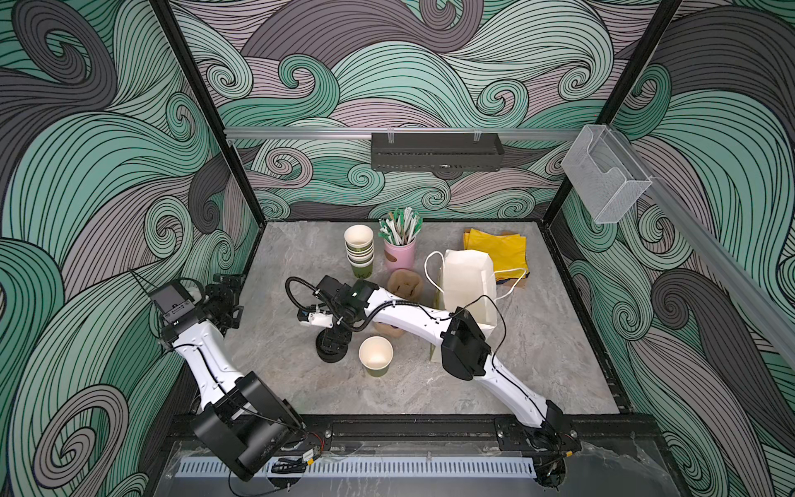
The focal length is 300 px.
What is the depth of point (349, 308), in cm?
64.8
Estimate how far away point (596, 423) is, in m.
0.776
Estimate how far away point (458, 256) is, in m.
0.793
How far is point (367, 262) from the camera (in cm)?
96.1
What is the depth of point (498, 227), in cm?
121.0
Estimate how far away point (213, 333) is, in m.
0.511
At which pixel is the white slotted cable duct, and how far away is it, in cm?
(359, 467), 71.2 cm
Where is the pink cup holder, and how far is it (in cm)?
(396, 256), 99.4 cm
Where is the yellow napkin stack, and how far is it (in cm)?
(509, 253), 107.7 cm
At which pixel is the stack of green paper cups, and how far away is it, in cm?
(359, 240), 96.5 cm
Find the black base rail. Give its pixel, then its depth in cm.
(480, 433), 76.0 cm
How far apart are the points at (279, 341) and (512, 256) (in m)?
0.823
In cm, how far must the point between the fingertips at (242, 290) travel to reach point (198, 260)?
20.4
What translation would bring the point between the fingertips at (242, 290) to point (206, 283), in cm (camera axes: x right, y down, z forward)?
-17.0, -0.3, 12.1
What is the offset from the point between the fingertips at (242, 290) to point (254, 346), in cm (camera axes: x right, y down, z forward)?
-1.4, 18.4, 10.3
